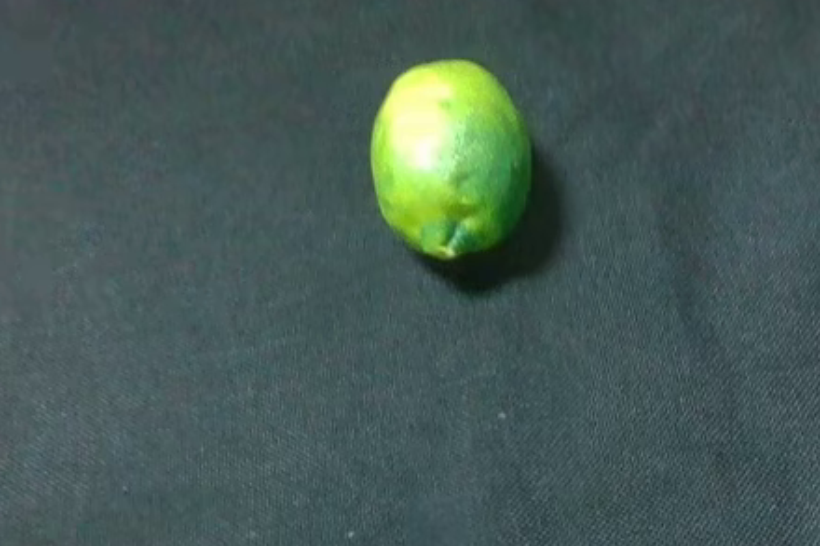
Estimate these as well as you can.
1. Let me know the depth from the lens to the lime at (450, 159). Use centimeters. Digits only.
42.1
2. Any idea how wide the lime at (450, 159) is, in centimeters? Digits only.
6.3
